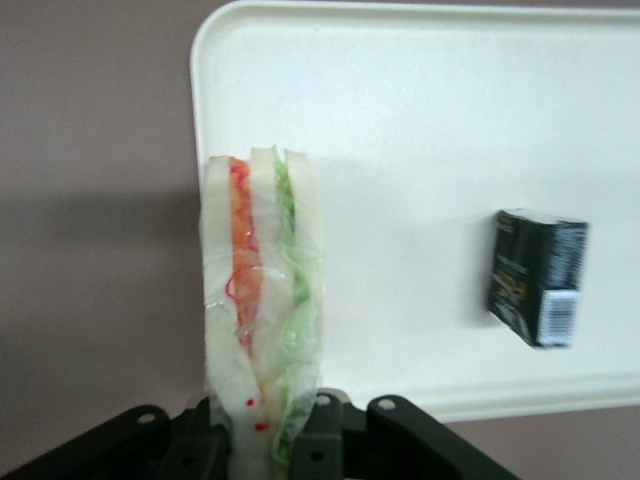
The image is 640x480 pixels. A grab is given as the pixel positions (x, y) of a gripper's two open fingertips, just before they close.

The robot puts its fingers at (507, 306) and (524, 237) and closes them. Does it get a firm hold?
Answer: No

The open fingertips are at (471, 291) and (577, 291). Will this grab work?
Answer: Yes

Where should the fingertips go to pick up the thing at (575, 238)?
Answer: [[500, 338], [531, 201]]

